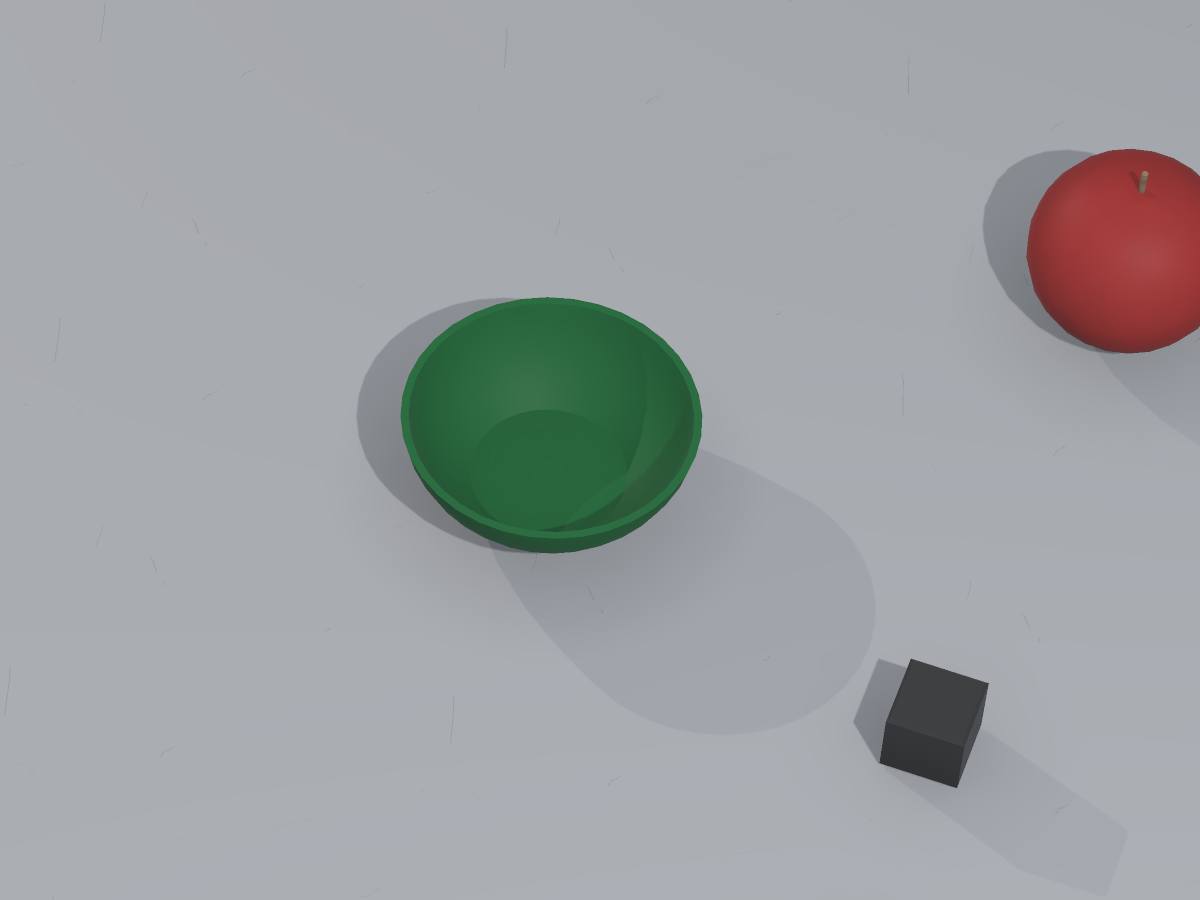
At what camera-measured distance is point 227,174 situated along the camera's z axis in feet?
6.587

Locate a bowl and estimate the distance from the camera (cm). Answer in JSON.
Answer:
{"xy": [551, 423], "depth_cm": 193.6}

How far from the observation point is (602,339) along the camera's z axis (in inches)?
76.03

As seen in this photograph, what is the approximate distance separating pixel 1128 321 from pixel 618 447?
197mm

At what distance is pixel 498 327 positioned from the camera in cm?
192.8

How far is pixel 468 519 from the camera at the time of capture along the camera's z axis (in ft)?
6.128

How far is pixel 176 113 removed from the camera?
202.5cm

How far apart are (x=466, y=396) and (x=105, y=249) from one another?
0.529ft

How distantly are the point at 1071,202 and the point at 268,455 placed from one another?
0.317 metres

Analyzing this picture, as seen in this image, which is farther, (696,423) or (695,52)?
(695,52)

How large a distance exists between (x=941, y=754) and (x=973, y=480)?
13.9 cm

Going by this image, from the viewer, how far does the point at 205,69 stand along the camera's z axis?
2039 mm

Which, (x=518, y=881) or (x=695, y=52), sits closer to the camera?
(x=518, y=881)

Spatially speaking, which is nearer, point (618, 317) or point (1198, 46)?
point (618, 317)

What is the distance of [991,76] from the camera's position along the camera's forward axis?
205.4cm

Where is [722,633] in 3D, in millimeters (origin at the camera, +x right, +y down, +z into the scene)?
(45, 67, 1887)

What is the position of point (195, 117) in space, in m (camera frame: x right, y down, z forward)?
(-0.160, -0.131, 2.024)

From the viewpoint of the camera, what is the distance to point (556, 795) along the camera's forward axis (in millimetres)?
1842
